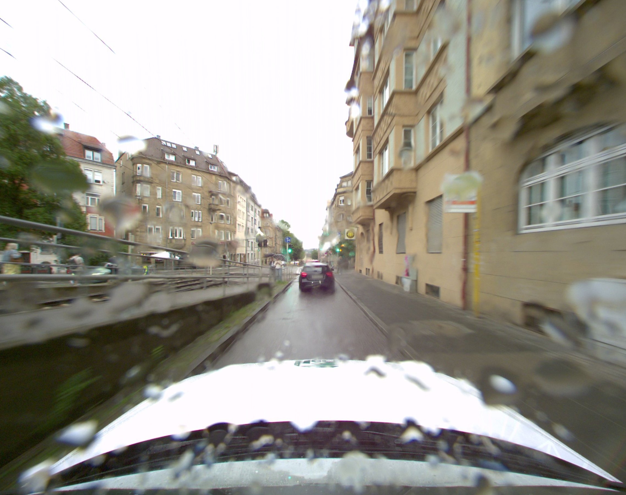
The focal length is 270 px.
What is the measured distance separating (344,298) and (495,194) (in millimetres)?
6178

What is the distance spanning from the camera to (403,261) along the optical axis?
38.7 ft

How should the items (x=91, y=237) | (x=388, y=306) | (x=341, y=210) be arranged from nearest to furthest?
(x=91, y=237), (x=388, y=306), (x=341, y=210)

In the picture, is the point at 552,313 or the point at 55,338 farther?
the point at 552,313

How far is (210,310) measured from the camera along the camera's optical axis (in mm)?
5331

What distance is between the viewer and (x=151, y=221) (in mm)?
45564

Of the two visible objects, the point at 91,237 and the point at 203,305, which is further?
the point at 203,305

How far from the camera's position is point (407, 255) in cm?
1218

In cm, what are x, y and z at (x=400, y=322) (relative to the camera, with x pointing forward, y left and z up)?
(596, -199, -168)

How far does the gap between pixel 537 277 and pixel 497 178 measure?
2.47 m

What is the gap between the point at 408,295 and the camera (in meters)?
10.3

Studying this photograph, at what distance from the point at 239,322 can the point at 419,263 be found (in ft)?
25.7

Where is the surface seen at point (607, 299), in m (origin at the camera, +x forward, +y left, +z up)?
(3.53, -3.93, -0.69)

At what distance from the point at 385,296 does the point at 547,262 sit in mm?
5742

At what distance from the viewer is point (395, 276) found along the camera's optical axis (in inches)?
554

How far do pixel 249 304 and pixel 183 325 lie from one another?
4.21 m

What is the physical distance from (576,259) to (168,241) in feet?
172

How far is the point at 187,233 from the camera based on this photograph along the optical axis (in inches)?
1966

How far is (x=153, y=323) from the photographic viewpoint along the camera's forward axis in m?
3.44

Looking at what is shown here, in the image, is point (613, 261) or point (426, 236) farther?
point (426, 236)

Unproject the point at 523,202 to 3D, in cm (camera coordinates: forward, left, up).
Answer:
(567, -446, 93)

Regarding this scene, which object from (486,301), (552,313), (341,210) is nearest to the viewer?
(552,313)

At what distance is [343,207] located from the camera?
5347 cm
